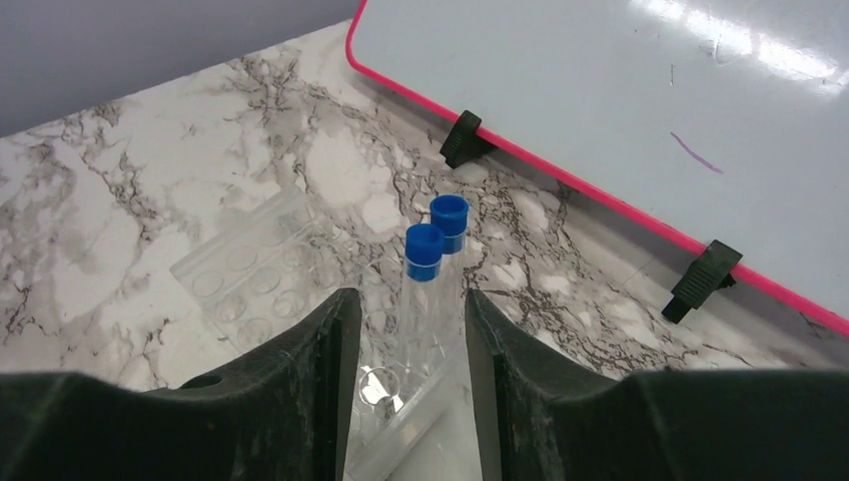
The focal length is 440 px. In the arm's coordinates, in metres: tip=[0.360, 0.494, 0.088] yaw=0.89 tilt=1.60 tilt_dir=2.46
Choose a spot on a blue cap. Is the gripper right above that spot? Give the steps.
Blue cap: pixel (426, 237)
Where the gripper would land: (411, 298)
Offset right in the image ≈ 0.005 m
Offset up in the image ≈ 0.008 m
Image right, in the arm's axes = (cos(yaw), sin(yaw)) = (cos(0.89), sin(0.89)) = (0.629, 0.777)
Image up, in the arm's axes = (-sin(yaw), cos(yaw)) = (-0.777, 0.629)
Move = offset right × image right + offset up × image up = 0.005 × (0.629, 0.777) + 0.008 × (-0.777, 0.629) = (-0.003, 0.009) m
Target = tip + move = (0.360, 0.494) + (-0.003, 0.009) = (0.357, 0.503) m
Distance to move = √((-0.003)² + 0.009²) = 0.009 m
Lined up (within 0.02 m)? 0.009 < 0.02, so yes
